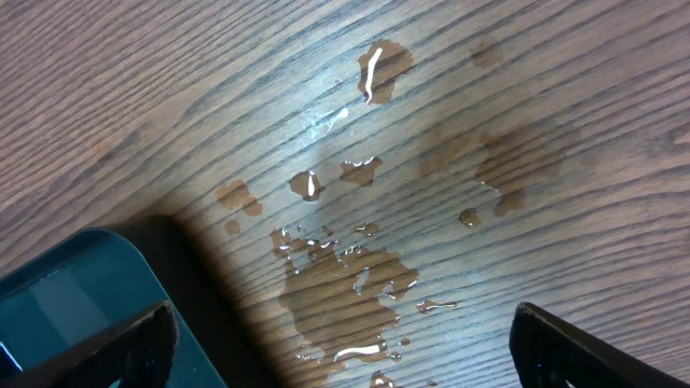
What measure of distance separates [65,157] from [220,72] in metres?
0.113

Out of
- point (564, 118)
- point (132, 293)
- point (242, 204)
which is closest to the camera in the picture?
point (564, 118)

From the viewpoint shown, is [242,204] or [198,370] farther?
[198,370]

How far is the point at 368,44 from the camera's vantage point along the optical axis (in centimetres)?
16.7

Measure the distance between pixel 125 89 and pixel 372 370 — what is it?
21.5cm

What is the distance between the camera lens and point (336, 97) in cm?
17.5

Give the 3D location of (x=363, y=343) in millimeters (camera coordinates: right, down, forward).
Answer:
(13, 90, 208)

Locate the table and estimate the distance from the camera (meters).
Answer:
(162, 97), 0.188 meters

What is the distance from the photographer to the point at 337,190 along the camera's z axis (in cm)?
18.7

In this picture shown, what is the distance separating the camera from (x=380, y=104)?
0.567 feet

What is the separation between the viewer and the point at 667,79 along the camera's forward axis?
0.153 meters

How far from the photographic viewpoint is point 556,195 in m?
0.171

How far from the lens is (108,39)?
18.5cm

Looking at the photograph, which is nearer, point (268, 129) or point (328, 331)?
point (268, 129)

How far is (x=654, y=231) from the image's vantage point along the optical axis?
169mm

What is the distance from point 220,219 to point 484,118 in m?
0.151

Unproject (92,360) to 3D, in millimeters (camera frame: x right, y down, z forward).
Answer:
(-47, 31, 65)

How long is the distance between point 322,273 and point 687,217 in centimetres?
18.2
